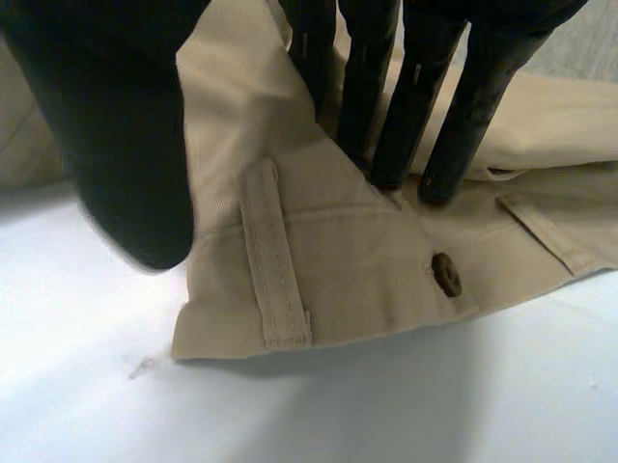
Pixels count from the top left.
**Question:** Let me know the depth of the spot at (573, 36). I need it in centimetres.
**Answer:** 54.7

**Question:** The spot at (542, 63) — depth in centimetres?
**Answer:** 58.2

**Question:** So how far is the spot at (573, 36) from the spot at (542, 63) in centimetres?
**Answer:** 4.8

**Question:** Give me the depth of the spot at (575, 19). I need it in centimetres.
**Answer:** 53.9

